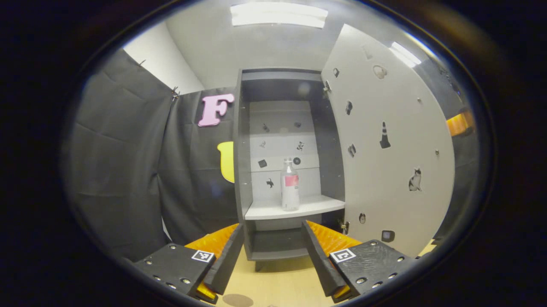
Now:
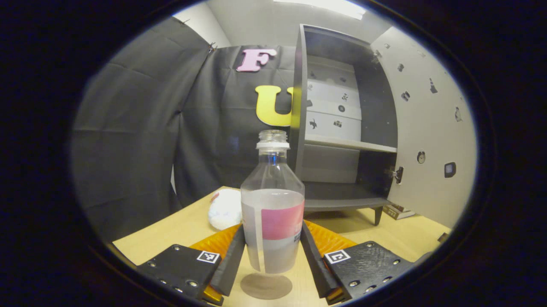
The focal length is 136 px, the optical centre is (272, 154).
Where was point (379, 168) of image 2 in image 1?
[334, 216]
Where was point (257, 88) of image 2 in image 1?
[219, 146]
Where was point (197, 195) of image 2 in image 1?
[188, 240]
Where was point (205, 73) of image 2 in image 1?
[171, 129]
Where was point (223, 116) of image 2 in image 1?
[193, 176]
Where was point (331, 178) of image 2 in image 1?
[296, 227]
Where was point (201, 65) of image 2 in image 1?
[166, 118]
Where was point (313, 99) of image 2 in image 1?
[267, 157]
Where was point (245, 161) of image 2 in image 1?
[221, 215]
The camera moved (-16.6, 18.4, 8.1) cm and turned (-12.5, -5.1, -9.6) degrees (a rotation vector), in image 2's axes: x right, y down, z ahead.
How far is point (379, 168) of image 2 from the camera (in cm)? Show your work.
Match in image 1: (334, 216)
Lens distortion: too large to triangulate
Depth by eye ≈ 42.4 cm
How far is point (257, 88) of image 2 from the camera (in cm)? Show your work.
Match in image 1: (219, 146)
Lens distortion: too large to triangulate
Depth by eye ≈ 82.6 cm
